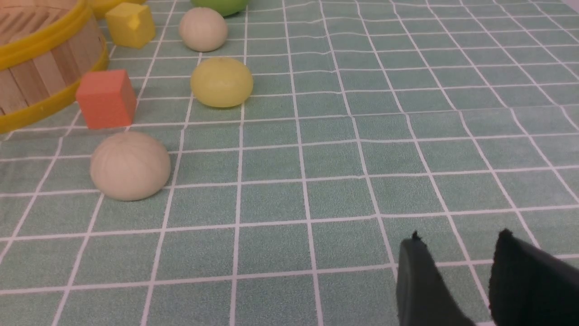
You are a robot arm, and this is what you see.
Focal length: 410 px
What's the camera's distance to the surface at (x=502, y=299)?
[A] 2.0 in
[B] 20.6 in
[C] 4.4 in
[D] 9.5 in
[C]

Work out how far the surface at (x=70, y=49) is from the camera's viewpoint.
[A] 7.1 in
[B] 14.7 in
[B]

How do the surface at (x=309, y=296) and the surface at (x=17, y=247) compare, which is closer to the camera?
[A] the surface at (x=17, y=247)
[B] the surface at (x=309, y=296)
[B]

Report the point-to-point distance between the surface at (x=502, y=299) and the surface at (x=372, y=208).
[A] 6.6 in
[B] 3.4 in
[A]

